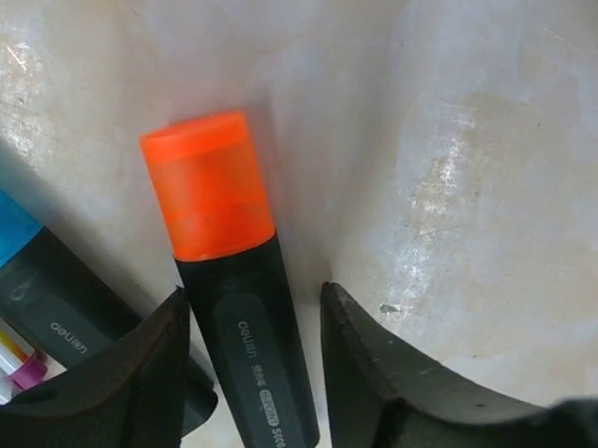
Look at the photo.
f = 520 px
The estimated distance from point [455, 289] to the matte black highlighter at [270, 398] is 0.062 meters.
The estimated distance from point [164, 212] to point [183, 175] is 0.013 meters.
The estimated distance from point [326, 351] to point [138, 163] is 0.069 meters.
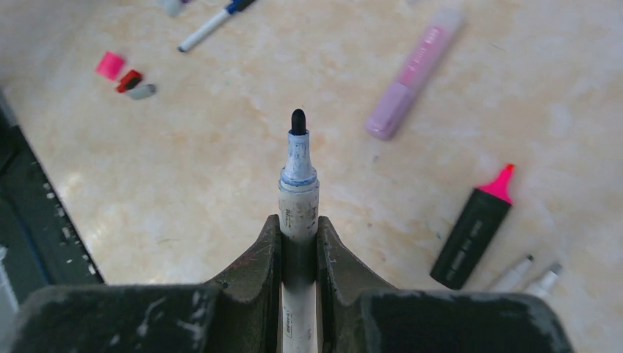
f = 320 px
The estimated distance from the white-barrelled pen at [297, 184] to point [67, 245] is 0.411 meters.
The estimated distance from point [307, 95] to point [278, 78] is 0.039 meters.
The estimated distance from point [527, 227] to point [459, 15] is 0.178 meters.
